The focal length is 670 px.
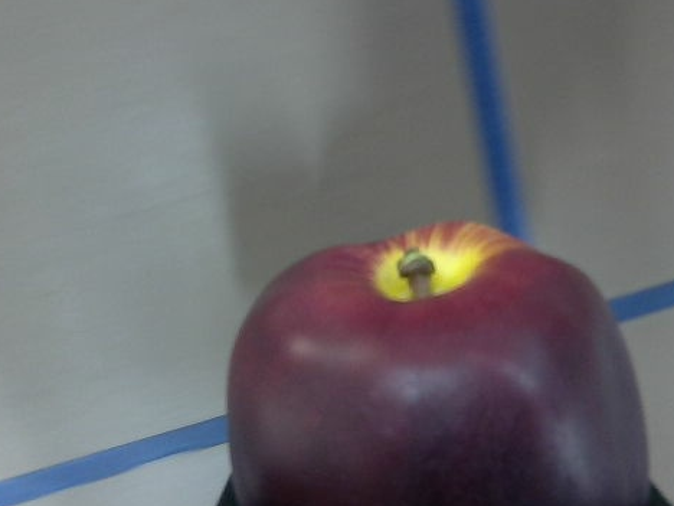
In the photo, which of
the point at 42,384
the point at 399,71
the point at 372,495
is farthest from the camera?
the point at 42,384

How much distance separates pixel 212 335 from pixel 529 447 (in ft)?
0.44

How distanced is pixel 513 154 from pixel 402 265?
0.280 feet

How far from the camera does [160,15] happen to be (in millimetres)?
197

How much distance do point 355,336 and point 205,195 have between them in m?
0.11

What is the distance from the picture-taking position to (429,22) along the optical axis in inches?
7.92

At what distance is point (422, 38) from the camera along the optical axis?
0.20 meters

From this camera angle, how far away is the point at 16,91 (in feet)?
0.66

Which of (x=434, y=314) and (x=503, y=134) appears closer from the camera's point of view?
(x=434, y=314)

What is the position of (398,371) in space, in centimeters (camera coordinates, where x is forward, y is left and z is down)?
(11.7, -1.1, 2.1)

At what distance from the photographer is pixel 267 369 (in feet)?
0.42

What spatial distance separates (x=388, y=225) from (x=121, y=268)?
3.39 inches

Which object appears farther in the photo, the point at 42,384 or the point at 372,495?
the point at 42,384

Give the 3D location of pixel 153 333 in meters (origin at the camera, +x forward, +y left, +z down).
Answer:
(0.224, 0.060, 0.026)

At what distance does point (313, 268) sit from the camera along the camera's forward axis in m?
0.16

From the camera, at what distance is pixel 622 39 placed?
206 millimetres

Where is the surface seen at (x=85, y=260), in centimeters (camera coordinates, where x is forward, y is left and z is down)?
(21.6, 7.9, 0.2)

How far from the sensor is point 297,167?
21.1 cm

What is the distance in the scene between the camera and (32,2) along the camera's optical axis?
0.19 m

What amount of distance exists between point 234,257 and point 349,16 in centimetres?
8.4

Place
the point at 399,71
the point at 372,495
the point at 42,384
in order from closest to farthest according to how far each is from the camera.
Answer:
the point at 372,495, the point at 399,71, the point at 42,384

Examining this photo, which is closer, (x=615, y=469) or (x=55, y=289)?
(x=615, y=469)

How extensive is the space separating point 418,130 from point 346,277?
0.08 m
